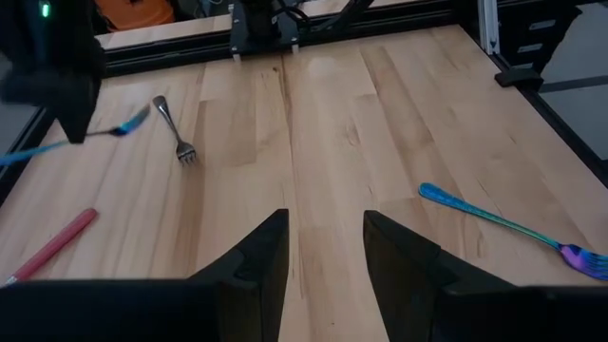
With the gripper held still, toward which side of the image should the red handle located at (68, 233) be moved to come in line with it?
right
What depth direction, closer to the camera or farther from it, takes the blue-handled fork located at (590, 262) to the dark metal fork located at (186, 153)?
farther
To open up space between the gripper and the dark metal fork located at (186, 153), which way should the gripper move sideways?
right
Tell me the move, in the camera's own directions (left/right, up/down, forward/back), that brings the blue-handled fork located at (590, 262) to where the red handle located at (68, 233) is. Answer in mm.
536 left, 11 up and 79 forward
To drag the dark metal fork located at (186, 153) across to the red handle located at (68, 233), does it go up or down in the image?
down
